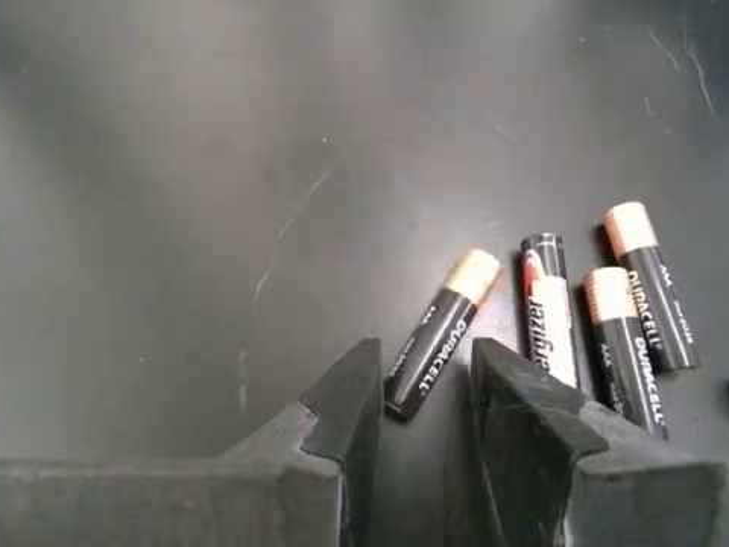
Distance of the batteries at column 552, row 328 relative to the point at column 433, row 448? No need to be exact. Answer in a sentence. -> I get 0.04 metres.
Give me the depth of the batteries at column 552, row 328. No need to be exact. Answer in a sentence. -> The batteries at column 552, row 328 sit about 0.11 metres away.
Please report the distance between the lens and the point at column 404, row 278. No need to be exact. Tell me briefly. -> Somewhere near 0.12 metres.
What depth does the camera see the point at column 34, row 502 at? No need to be exact. Tell me briefly. -> Depth: 0.04 metres.
Depth reading at the point at column 702, row 363? No need to be exact. Tell me briefly. -> Approximately 0.11 metres.
